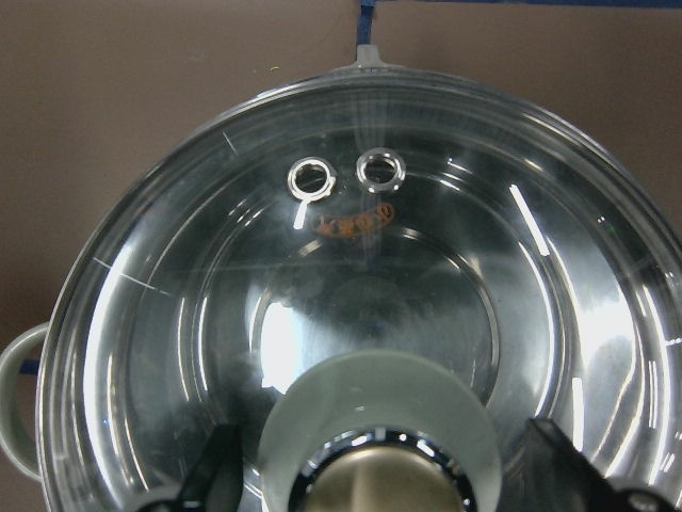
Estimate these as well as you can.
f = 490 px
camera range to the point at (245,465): 0.13 m.
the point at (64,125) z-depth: 0.30 m.
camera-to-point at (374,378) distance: 0.13 m.
